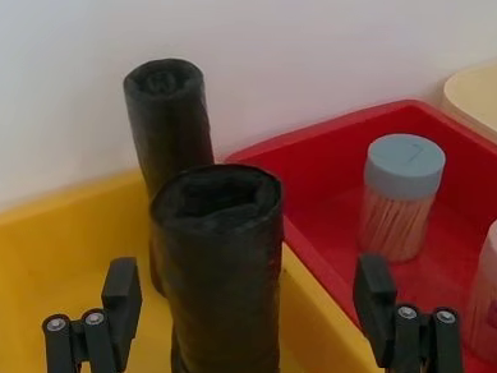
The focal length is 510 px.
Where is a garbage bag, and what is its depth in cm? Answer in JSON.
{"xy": [217, 263], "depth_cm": 17.3}
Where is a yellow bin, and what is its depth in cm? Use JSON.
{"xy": [15, 353], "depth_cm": 31.8}
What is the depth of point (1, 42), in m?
0.296
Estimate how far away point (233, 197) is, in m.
0.188
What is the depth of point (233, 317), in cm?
19.2
